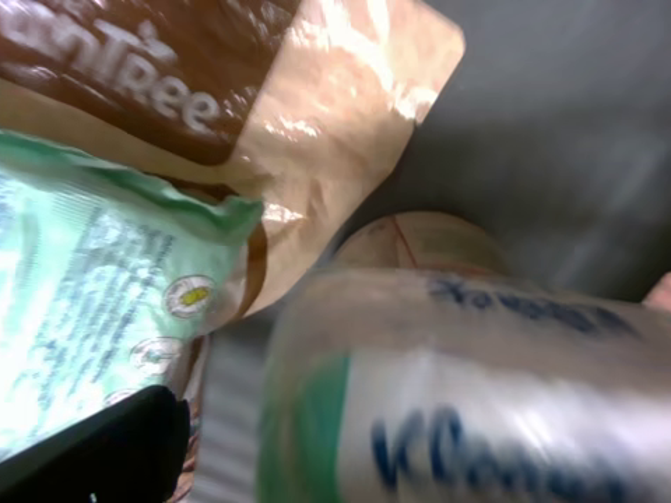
### To move the label at (x=154, y=63) off the picture by the shortest route, should it be slid right or left?
Left

### Which way should the wrist camera pan, left or right, to bring the teal packet at (x=92, y=256) to the middle of the image?
Left

### Nudging the teal packet at (x=92, y=256) sideways with fingers on its right side in the camera's view: away from the gripper or toward the gripper?
Away from the gripper

